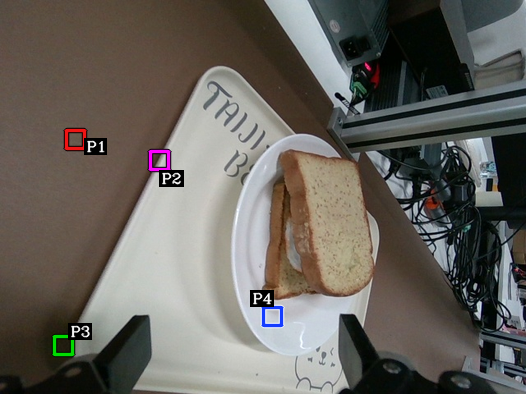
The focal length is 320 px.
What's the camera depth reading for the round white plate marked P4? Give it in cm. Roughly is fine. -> 34 cm
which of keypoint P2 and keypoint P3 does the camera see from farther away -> keypoint P2
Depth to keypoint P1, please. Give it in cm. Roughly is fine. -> 20 cm
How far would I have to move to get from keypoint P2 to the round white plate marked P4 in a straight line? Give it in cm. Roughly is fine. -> 20 cm
